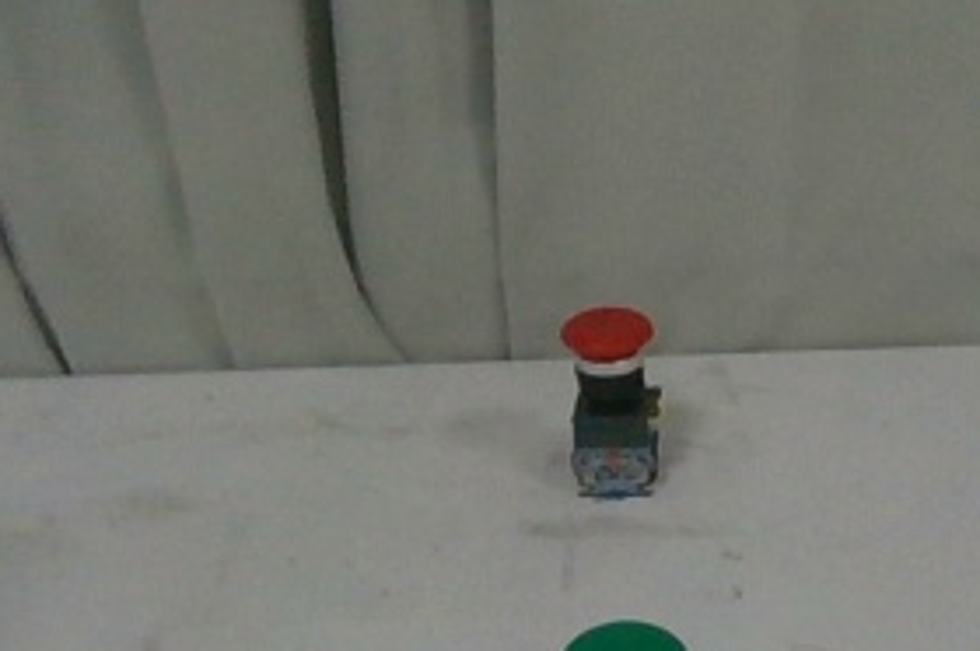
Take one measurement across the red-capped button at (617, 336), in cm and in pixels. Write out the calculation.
Real span ~ 3.8 cm
Edge pixels: (561, 336), (652, 336)
Span in pixels = 652 - 561 = 91 px
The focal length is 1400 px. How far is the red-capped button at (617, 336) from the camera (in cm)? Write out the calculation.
Depth = focal length * real span / span in pixels = 1400 * 3.8 / 91 = 58.5 cm
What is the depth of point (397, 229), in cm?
66.6
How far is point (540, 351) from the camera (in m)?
0.71
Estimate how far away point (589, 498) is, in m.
0.60
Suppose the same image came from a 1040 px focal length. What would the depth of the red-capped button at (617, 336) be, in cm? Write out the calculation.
Depth = focal length * real span / span in pixels = 1040 * 3.8 / 91 = 43.4 cm
